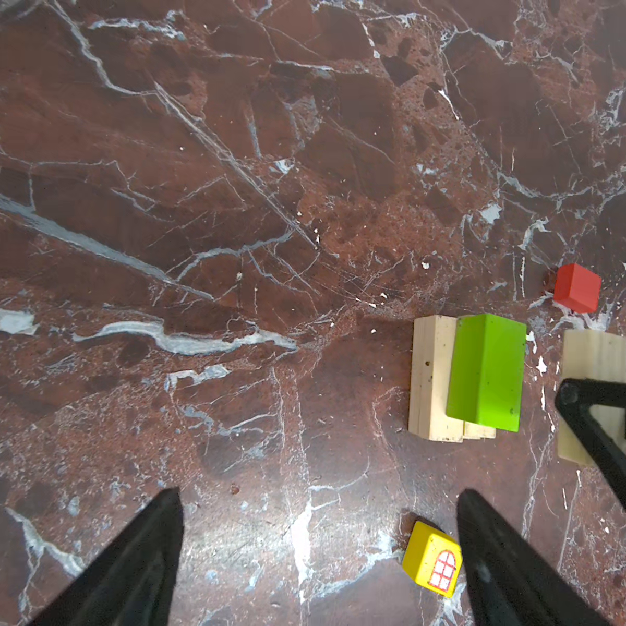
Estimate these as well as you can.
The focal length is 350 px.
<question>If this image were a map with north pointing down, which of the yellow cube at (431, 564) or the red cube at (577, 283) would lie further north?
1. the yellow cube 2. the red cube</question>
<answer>1.</answer>
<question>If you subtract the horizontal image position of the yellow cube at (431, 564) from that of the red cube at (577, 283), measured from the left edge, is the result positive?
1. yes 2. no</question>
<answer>1.</answer>
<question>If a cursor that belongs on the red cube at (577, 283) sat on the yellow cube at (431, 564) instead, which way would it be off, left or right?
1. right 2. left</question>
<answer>2.</answer>
